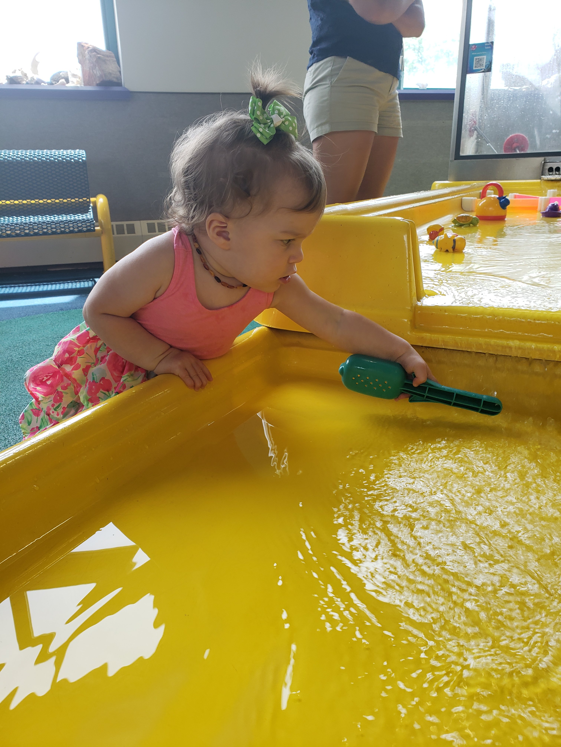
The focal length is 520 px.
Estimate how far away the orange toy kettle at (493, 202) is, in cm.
177.1
